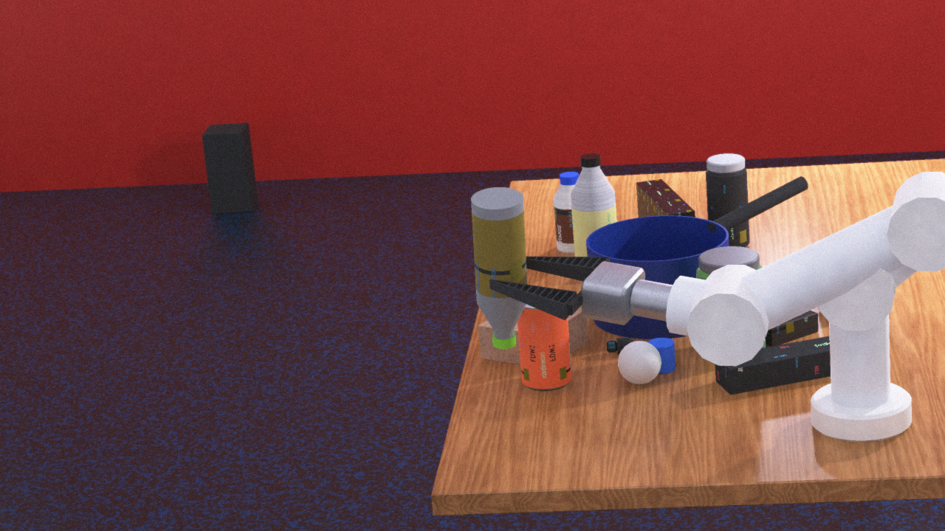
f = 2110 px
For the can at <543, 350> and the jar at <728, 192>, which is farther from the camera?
The jar.
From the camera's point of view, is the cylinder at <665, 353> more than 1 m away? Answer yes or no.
Yes.
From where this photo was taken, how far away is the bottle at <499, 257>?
2.60 m.
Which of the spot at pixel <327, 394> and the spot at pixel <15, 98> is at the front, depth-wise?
The spot at pixel <327, 394>.
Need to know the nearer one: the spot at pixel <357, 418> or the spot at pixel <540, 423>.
The spot at pixel <540, 423>.
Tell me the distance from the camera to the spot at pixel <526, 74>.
5.78 m.
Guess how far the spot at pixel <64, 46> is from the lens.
5.92 m.
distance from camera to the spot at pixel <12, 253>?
5.53 m.
